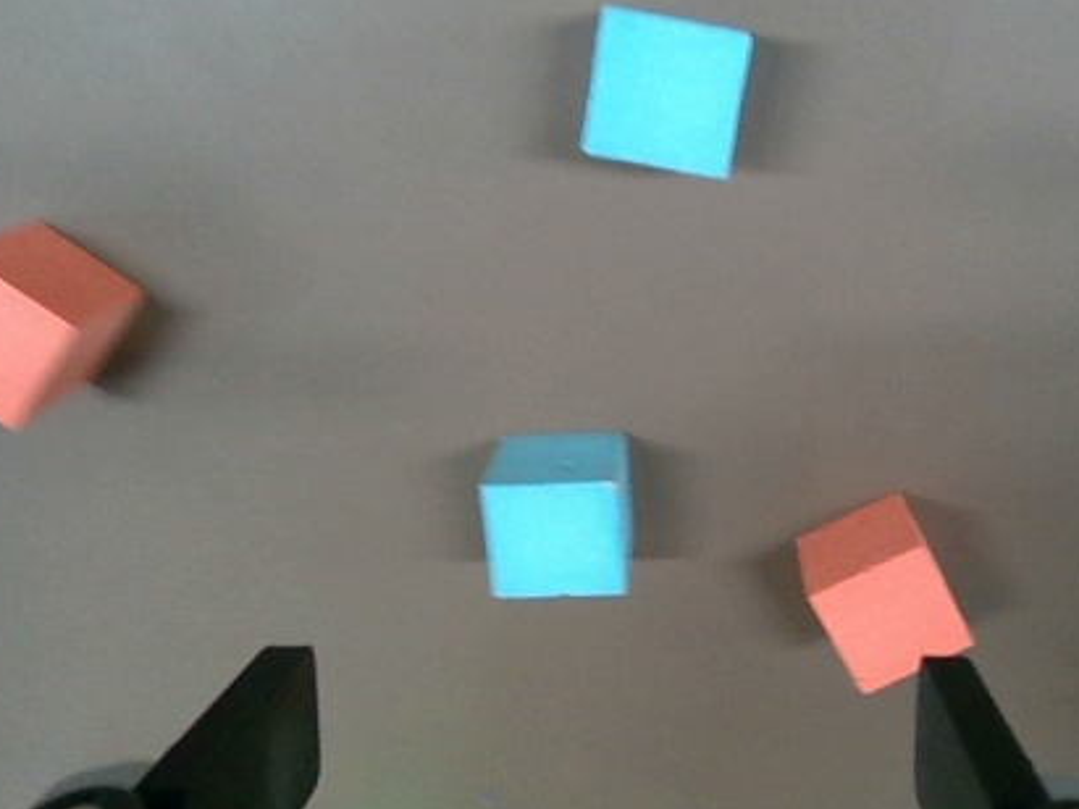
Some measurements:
Does the light blue block at (557, 516) come in narrower than 4 cm? Yes or no?
Answer:
no
Which direction, right or left, would a robot push the light blue block at (557, 516) to get it to the orange-red block at (886, 587)?
Answer:
right
